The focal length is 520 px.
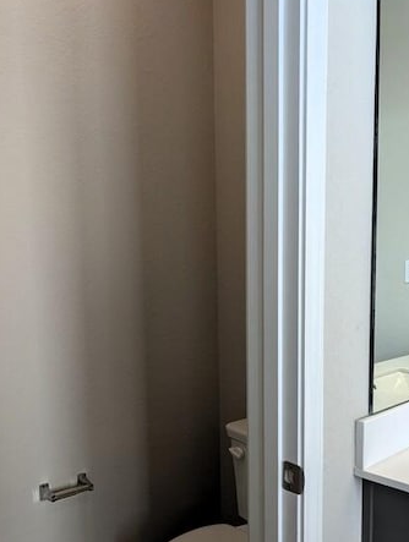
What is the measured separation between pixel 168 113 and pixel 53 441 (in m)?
1.24

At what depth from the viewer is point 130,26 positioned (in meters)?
1.87

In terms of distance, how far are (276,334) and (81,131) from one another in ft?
3.64

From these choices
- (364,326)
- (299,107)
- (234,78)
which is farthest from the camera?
(234,78)

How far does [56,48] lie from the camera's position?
1666 mm

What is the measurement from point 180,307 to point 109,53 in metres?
0.92

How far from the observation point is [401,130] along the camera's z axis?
4.18ft

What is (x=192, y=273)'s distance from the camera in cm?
206

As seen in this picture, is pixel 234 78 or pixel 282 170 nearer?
pixel 282 170

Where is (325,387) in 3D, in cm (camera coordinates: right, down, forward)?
(22, 22, 97)

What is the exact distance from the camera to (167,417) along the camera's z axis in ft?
6.42

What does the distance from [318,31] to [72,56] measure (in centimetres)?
103

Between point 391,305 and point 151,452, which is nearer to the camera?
point 391,305

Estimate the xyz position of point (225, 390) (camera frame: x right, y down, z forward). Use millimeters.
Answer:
(85, 498, 2114)

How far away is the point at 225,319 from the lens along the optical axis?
212cm

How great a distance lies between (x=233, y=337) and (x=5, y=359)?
0.92 m

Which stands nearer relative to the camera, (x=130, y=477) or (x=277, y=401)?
(x=277, y=401)

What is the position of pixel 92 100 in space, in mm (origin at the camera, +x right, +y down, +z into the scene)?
(-374, -552, 1756)

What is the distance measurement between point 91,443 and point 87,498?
20 cm

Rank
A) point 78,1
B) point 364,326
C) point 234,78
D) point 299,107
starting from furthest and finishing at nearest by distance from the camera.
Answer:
point 234,78 → point 78,1 → point 364,326 → point 299,107

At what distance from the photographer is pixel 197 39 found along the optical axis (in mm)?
2089

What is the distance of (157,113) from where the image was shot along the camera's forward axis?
1952 mm

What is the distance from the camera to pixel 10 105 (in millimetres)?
1559
